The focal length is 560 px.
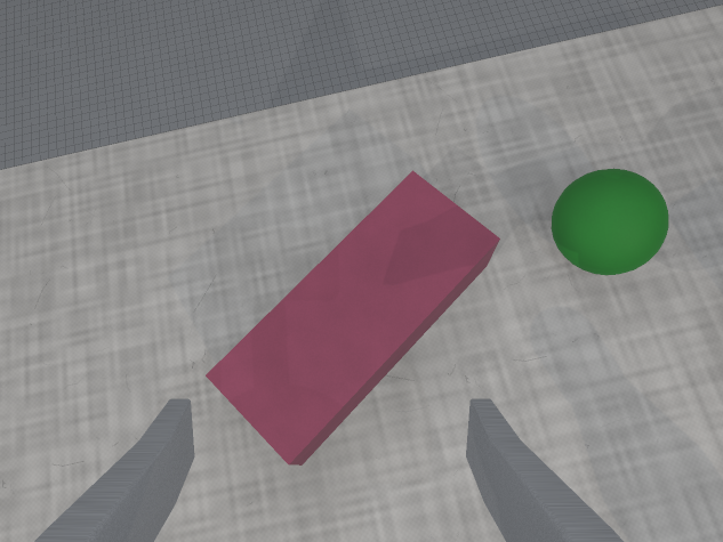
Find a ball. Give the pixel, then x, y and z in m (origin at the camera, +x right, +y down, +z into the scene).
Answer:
[610,221], at (0.122, -0.024, 0.276)

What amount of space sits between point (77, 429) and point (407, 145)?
0.258m

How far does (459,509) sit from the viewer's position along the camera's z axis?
286 mm

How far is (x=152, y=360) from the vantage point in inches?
12.56

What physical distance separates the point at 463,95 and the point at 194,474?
283 millimetres

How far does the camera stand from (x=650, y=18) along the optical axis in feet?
3.770

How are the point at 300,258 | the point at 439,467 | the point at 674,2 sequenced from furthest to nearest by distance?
the point at 674,2 → the point at 300,258 → the point at 439,467

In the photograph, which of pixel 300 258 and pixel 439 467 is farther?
pixel 300 258

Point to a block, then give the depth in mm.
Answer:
(353, 317), 278 mm

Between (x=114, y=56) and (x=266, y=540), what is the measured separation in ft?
3.916

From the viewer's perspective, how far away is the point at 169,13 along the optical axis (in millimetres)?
1223

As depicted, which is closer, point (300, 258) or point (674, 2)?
point (300, 258)

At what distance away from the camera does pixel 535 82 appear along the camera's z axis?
36.8 cm

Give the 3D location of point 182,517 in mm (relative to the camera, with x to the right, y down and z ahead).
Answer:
(-94, 129, 290)

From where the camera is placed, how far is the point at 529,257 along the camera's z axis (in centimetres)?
32.9

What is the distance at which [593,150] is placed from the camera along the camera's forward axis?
1.147 ft

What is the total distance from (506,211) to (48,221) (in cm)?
28.9

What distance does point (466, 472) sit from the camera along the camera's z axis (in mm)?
292

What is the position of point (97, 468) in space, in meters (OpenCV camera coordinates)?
(-0.144, 0.108, 0.301)
